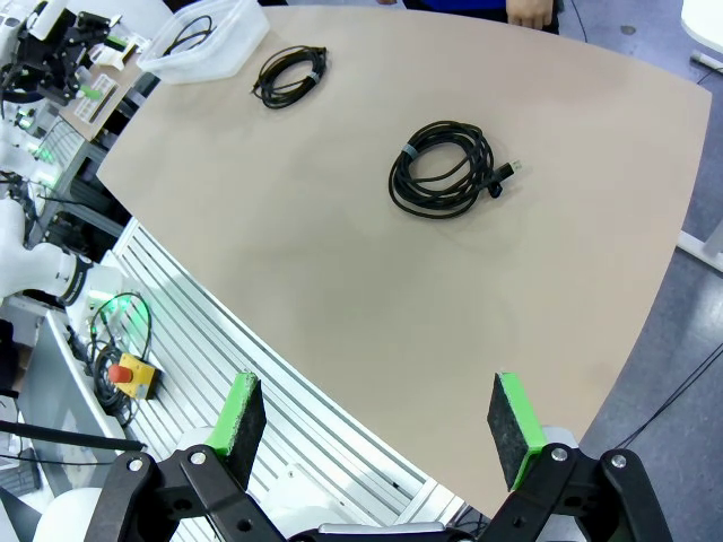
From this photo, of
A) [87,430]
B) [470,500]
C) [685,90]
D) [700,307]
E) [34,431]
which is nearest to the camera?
[470,500]

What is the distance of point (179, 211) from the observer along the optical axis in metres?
0.686

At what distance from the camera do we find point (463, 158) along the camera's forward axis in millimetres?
482

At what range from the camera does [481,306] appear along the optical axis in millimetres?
420

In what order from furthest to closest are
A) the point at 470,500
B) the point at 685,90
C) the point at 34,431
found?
1. the point at 34,431
2. the point at 685,90
3. the point at 470,500

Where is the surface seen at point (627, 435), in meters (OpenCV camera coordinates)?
(0.811, 0.478, 1.002)

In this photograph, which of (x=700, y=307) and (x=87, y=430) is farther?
(x=700, y=307)

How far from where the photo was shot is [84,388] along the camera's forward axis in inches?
31.59

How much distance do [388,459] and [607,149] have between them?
1.666 feet

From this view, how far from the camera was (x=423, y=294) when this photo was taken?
452 millimetres

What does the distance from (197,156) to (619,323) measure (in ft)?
2.438

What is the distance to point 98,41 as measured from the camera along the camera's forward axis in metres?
0.440

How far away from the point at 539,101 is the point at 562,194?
0.484 feet

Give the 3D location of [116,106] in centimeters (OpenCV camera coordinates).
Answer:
(-123.8, -87.0, 166.5)

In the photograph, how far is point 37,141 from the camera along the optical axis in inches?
65.31

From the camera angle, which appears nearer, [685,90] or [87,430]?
[685,90]

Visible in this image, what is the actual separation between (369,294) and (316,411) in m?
0.247

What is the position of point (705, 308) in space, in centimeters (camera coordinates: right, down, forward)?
(112.4, 9.7, 99.7)

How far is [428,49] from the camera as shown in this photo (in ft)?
1.894

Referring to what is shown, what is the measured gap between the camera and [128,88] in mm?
1521

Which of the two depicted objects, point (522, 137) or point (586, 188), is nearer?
point (586, 188)

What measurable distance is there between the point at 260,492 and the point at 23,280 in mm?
678

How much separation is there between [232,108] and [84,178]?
7.369 feet
